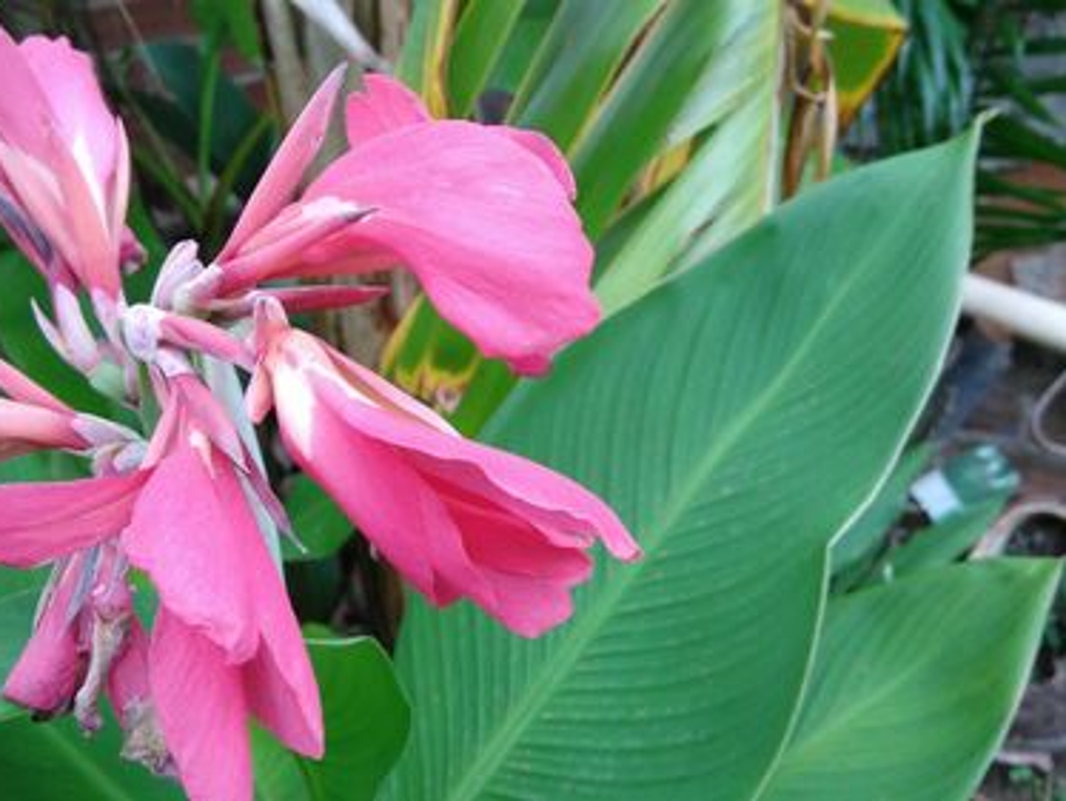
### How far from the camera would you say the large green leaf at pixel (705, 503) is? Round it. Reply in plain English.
In camera coordinates, the large green leaf at pixel (705, 503) has a depth of 0.76 m.

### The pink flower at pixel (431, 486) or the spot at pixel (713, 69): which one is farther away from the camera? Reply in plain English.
When the pink flower at pixel (431, 486) and the spot at pixel (713, 69) are compared by camera distance, the farther is the spot at pixel (713, 69).

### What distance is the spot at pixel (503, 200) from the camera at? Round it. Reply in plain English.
The depth of the spot at pixel (503, 200) is 0.46 m.

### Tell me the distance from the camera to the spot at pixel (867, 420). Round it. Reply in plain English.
The scene depth at the spot at pixel (867, 420) is 0.73 m.

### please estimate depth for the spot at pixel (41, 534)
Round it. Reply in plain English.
The range from the camera to the spot at pixel (41, 534) is 0.45 m.

